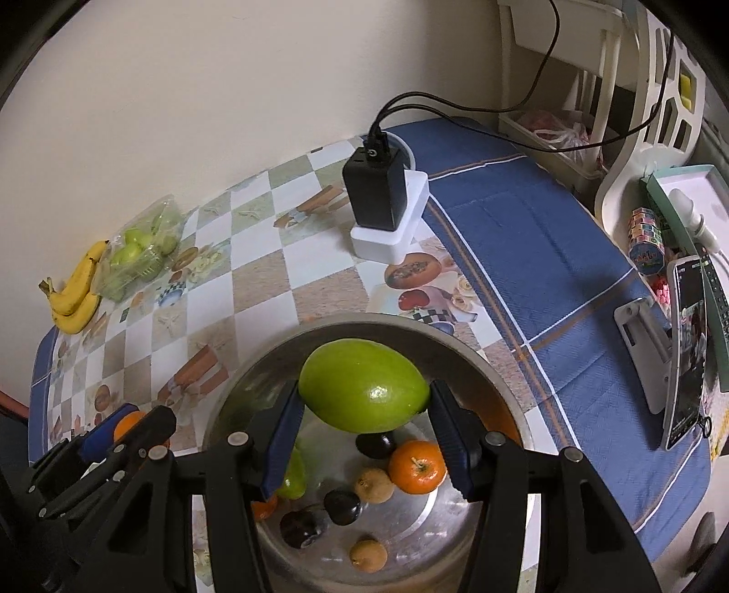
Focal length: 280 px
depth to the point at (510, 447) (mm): 68
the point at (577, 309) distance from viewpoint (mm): 197
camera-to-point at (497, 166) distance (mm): 303
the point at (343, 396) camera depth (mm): 97
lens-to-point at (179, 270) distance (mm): 318
